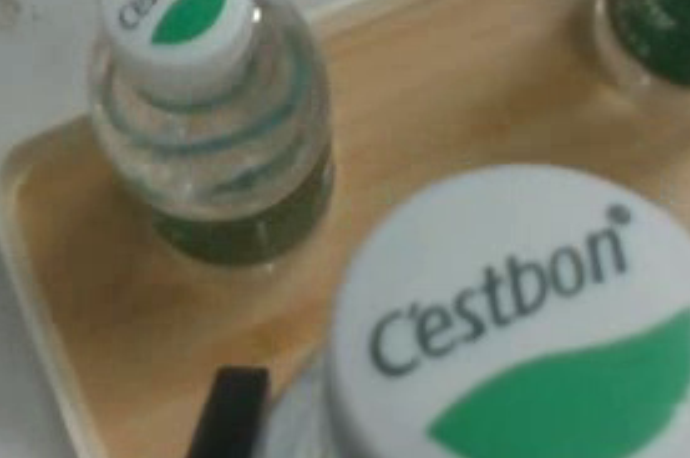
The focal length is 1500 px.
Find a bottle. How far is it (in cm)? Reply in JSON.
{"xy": [210, 90], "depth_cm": 33.2}
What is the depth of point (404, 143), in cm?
49.2
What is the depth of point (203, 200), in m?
0.389
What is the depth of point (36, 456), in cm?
48.3
